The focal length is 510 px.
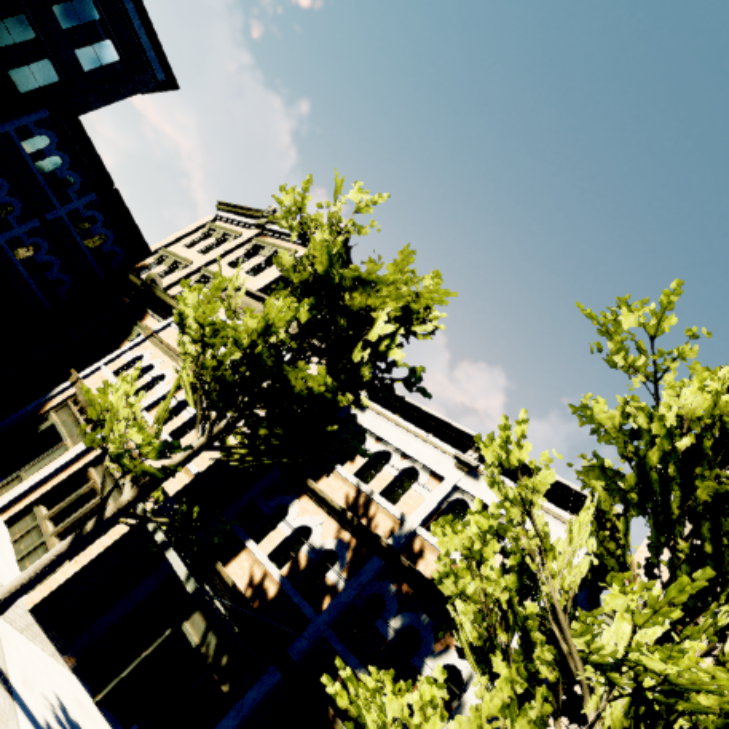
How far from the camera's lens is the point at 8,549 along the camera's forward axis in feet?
40.5

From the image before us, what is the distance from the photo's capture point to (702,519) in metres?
5.94

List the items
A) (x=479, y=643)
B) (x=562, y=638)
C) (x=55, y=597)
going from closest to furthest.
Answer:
(x=562, y=638), (x=479, y=643), (x=55, y=597)

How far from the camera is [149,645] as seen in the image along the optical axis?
11777 millimetres

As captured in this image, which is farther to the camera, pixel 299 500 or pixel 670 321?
pixel 299 500

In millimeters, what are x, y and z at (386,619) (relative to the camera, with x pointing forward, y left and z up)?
(10677, -413, -4940)

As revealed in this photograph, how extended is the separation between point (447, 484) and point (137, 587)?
25.3ft

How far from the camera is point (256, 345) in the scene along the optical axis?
8930 millimetres

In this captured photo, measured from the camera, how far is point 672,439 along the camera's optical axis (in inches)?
254

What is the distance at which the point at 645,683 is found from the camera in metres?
5.08

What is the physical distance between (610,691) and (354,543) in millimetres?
7696

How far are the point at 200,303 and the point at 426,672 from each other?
25.4ft

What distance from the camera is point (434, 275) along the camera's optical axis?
1014 centimetres

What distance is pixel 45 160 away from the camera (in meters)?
22.0

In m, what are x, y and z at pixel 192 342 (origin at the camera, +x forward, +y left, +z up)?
(9.05, 3.10, 0.44)

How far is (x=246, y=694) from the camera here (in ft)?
33.5

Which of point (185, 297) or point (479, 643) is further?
point (185, 297)

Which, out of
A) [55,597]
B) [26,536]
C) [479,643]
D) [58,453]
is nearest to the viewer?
[479,643]

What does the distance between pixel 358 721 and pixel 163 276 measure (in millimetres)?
22402

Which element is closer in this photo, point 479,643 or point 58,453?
point 479,643

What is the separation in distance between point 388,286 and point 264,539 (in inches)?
280

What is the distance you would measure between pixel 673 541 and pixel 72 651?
39.8 feet

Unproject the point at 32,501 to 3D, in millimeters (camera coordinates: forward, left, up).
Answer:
(13561, 8695, -3501)
